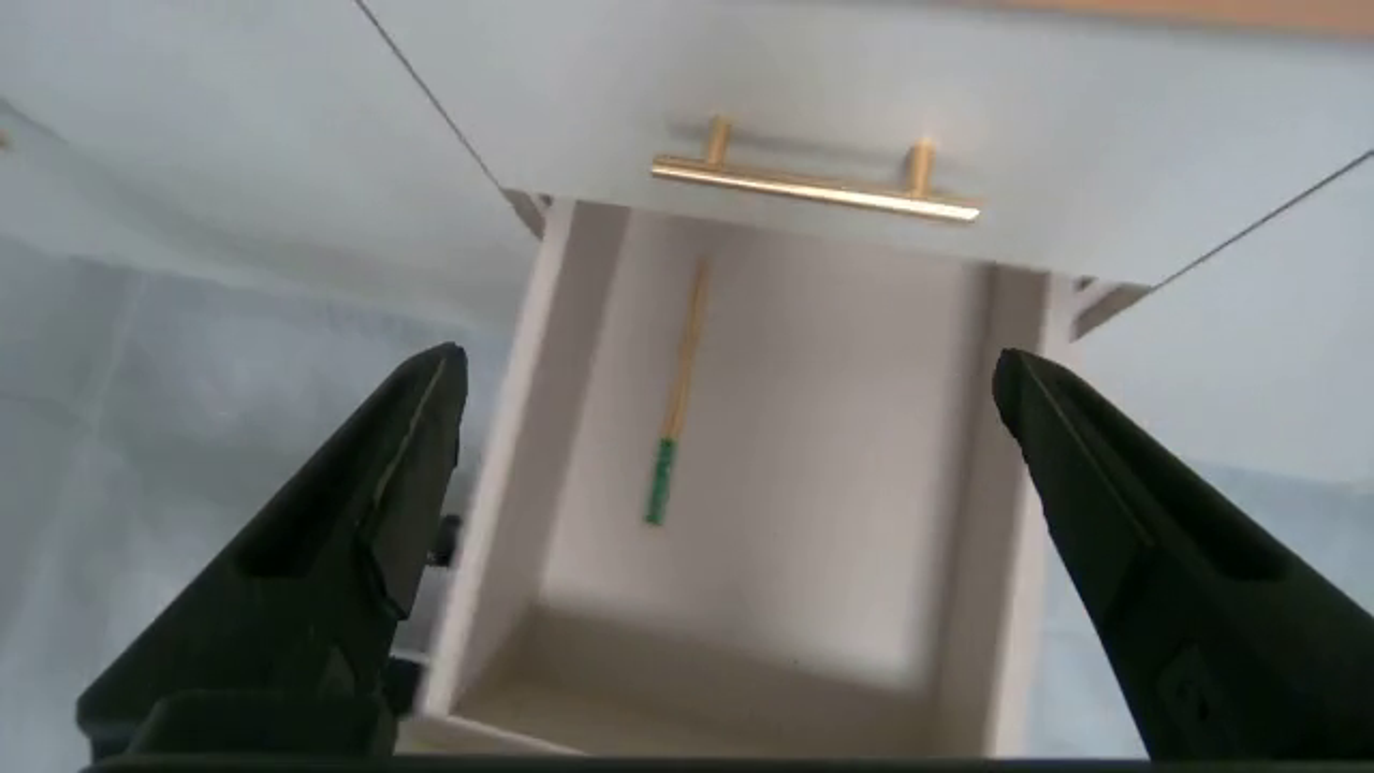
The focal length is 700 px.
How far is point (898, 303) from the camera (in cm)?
57.3
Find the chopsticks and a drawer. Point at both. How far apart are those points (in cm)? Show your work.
Chopsticks: pixel (677, 398), depth ≈ 59.9 cm
Drawer: pixel (836, 473), depth ≈ 58.5 cm
Difference across the image ≈ 14.6 cm
Depth difference = 59.9 - 58.5 = 1.4 cm
Distance = sqrt(difference across the image^2 + depth difference^2) = sqrt(14.6^2 + 1.4^2) = 14.7 cm
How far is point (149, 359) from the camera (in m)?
1.07
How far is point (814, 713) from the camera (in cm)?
54.8
